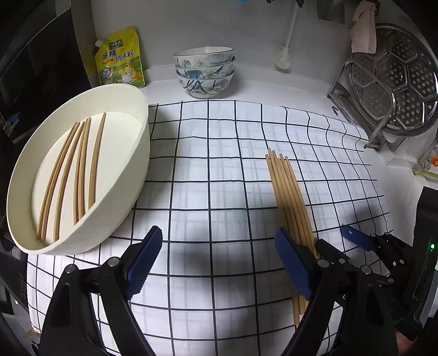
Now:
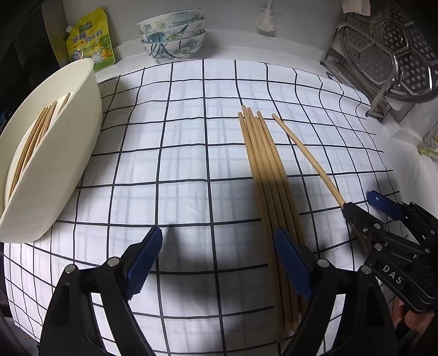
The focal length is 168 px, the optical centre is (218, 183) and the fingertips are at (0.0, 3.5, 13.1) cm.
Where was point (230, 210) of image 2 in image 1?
[263, 230]
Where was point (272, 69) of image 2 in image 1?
[290, 113]
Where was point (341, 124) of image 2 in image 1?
[342, 160]
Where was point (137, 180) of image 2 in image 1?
[192, 207]
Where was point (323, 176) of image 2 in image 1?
[325, 204]
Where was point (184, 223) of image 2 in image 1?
[232, 240]
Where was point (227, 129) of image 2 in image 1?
[258, 168]
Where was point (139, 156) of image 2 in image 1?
[190, 186]
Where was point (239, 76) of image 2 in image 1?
[264, 119]
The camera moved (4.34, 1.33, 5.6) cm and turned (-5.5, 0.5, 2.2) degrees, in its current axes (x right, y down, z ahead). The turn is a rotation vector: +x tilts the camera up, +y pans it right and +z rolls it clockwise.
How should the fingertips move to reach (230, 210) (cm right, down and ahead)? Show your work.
Match in image 1: (263, 230)
Lens distortion: too large to triangulate
Depth ≈ 13.9 cm
Right of the camera = (x - centre x) · depth / focal length = (230 - 218) · 13.9 / 168 = 1.0 cm
Down from the camera = (y - centre y) · depth / focal length = (210 - 183) · 13.9 / 168 = 2.2 cm
From the fingertips = (right, down, depth) - fingertips = (1.0, 2.2, 13.9) - (0.0, 3.5, 13.1) = (1.0, -1.3, 0.8) cm
Is that point where the fingertips would close? maybe
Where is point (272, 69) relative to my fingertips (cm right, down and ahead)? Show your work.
Match in image 1: (290, 113)
Lens distortion: too large to triangulate
Depth ≈ 19.9 cm
Right of the camera ≈ 8.1 cm
Down from the camera ≈ -17.2 cm
From the fingertips = (right, down, depth) - fingertips = (8.1, -17.2, 19.9) - (0.0, 3.5, 13.1) = (8.1, -20.7, 6.8) cm
Is that point where the fingertips would close? no
